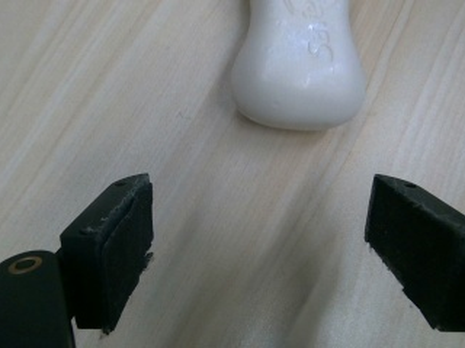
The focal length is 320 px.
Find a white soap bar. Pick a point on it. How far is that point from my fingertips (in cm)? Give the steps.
Where the fingertips would meet: pixel (259, 195), depth ≈ 11.4 cm
White soap bar: pixel (298, 61), depth ≈ 11.2 cm
Ahead = object depth - fingertip depth = 11.2 - 11.4 = -0.2 cm
Right of the fingertips ≈ 1.4 cm
Down from the fingertips ≈ -4.8 cm
Distance = sqrt(ahead^2 + right^2 + down^2) = sqrt((-0.2)^2 + 1.4^2 + (-4.8)^2) = 5.0 cm
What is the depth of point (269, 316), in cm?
12.3
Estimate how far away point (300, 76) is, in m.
0.112
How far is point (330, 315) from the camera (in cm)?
12.3
